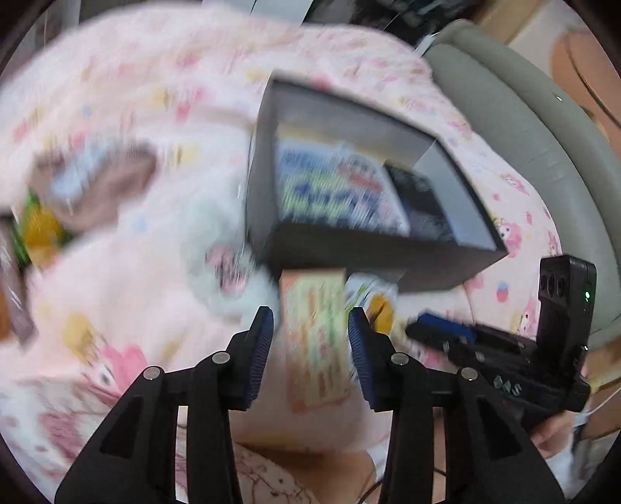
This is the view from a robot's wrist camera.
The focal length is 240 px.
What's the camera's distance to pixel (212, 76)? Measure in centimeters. about 32.7cm
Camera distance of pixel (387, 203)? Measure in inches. about 10.9in
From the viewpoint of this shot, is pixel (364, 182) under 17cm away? nope
